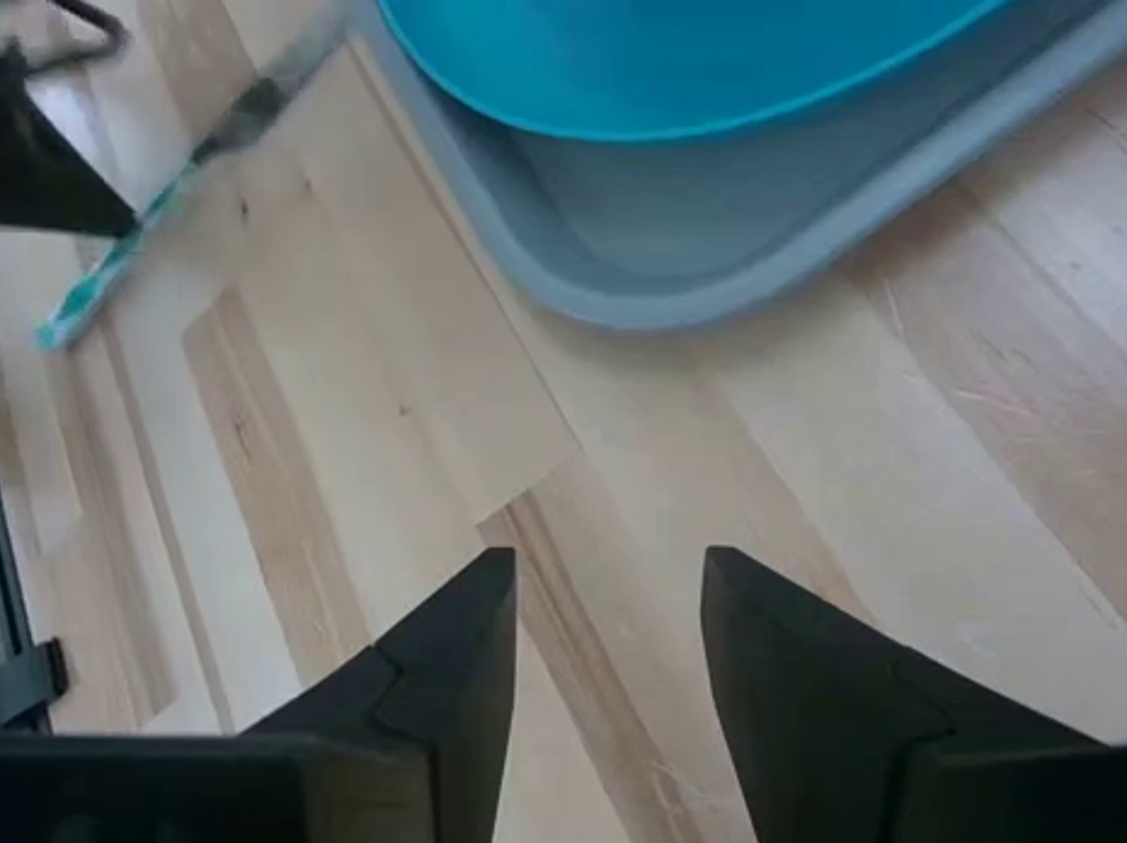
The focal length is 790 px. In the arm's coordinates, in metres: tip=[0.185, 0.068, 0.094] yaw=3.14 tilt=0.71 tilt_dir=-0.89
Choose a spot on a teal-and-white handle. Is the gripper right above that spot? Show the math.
Teal-and-white handle: at (64, 325)
Where the gripper would land: (778, 573)
Error right in the picture ≈ -0.338 m
Error up in the picture ≈ 0.120 m
Picture right, in the arm's axes = (cos(yaw), sin(yaw)) = (cos(3.14), sin(3.14)) = (-1.000, 0.002)
Picture up, in the arm's axes = (-sin(yaw), cos(yaw)) = (-0.002, -1.000)
Move = error right × picture right + error up × picture up = -0.338 × (-1.000, 0.002) + 0.120 × (-0.002, -1.000) = (0.338, -0.121) m
Target = tip + move = (0.185, 0.068) + (0.338, -0.121) = (0.523, -0.053) m
Length of the move = √(0.338² + (-0.121)²) = 0.359 m
Lined up (within 0.02 m)? 0.359 ≥ 0.02, so no
